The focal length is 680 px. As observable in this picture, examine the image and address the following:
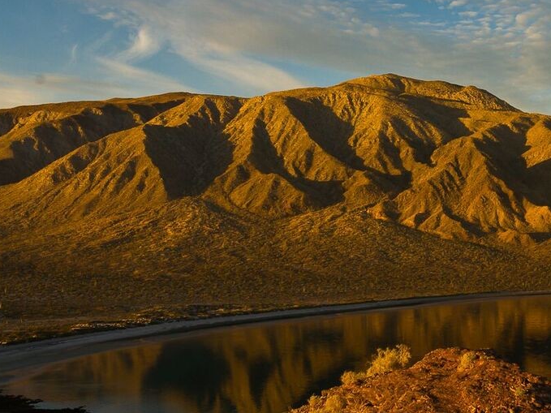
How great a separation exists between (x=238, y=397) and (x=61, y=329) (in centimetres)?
3296

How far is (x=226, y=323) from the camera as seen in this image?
72.4 metres

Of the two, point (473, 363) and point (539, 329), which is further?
point (539, 329)

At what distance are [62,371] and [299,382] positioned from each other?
17837 millimetres

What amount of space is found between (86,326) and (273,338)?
19.5 m

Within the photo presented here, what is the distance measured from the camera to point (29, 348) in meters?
60.6

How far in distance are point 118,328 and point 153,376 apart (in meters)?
22.1

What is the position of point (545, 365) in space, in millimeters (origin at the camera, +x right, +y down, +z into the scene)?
(18141, 10852, 43221)

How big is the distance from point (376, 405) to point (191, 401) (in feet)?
94.7

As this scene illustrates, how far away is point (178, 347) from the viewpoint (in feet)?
196

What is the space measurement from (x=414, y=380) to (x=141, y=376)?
36575mm

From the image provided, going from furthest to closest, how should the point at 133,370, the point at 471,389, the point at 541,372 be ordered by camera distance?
the point at 133,370
the point at 541,372
the point at 471,389

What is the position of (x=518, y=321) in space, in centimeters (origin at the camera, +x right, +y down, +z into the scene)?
(2412, 1161, 6443)

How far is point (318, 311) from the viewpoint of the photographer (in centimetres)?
7818

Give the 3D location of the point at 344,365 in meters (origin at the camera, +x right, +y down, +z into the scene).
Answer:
(4.90, 11.26, 47.50)

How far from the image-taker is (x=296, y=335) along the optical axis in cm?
6293

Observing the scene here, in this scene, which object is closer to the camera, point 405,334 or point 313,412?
point 313,412

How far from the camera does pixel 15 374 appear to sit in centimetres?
5095

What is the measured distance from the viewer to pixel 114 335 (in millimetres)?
66568

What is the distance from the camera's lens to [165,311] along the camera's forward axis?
79.4 m

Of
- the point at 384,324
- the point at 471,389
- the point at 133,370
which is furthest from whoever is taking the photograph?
the point at 384,324

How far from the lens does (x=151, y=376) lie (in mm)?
48740
